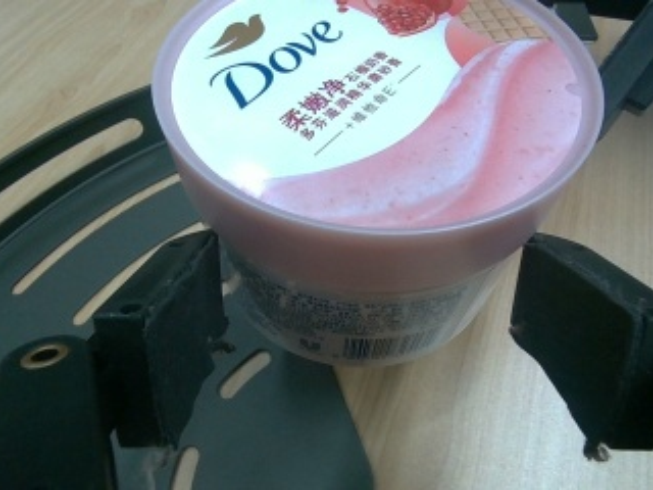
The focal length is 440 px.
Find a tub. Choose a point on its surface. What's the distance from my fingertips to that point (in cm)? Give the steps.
Where the fingertips would meet: pixel (366, 274), depth ~ 11.4 cm
Tub: pixel (376, 123), depth ~ 7.7 cm
Ahead = object depth - fingertip depth = 7.7 - 11.4 = -3.7 cm
Right of the fingertips ~ -0.1 cm
Down from the fingertips ~ -2.9 cm
Straight-line distance = sqrt(ahead**2 + right**2 + down**2) = sqrt((-3.7)**2 + (-0.1)**2 + (-2.9)**2) = 4.7 cm
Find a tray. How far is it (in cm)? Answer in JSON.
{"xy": [49, 223], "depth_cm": 23.3}
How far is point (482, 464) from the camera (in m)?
0.160
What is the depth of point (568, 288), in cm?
7.9
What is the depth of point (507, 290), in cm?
19.6
